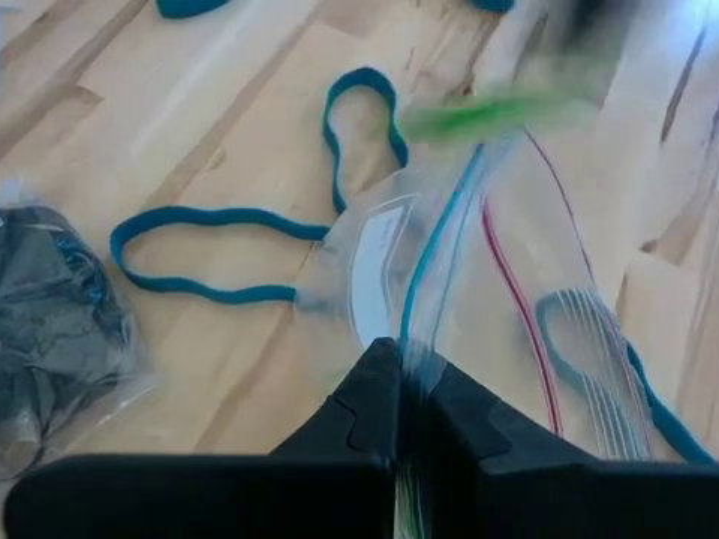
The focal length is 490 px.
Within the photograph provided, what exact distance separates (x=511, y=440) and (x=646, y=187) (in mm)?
331

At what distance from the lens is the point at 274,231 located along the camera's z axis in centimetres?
29.0

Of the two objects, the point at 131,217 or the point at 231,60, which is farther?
the point at 231,60

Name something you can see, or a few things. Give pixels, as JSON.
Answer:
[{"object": "clear zip bag", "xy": [483, 285]}]

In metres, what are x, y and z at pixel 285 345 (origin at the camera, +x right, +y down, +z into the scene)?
(-0.041, 0.041, 0.262)

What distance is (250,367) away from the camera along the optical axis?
0.255 meters

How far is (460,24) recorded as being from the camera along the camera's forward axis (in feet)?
1.249

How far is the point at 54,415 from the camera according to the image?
0.677 feet

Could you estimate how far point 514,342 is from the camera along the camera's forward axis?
0.910ft

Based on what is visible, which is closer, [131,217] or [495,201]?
[131,217]

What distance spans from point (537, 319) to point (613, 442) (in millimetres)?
74

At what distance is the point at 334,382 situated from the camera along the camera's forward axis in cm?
25.4

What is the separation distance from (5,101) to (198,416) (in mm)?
251

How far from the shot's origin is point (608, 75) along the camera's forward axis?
1.228 ft

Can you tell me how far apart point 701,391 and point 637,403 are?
41 mm

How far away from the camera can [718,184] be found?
340 millimetres

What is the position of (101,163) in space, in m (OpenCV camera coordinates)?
(-0.163, -0.067, 0.297)

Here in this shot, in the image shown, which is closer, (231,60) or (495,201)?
(495,201)
